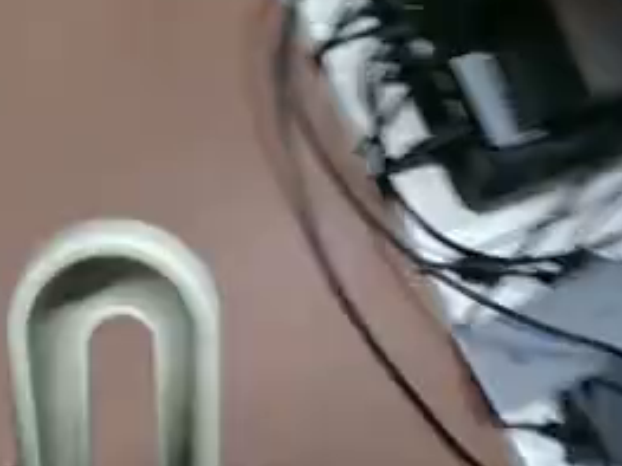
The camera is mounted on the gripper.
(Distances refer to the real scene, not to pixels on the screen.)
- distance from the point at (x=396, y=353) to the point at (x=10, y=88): 30.1 cm.
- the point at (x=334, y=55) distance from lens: 68.0 cm.
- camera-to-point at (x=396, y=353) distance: 61.9 cm.
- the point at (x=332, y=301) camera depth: 60.8 cm.
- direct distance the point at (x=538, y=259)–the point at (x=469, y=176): 8.0 cm.
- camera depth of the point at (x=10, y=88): 54.4 cm.
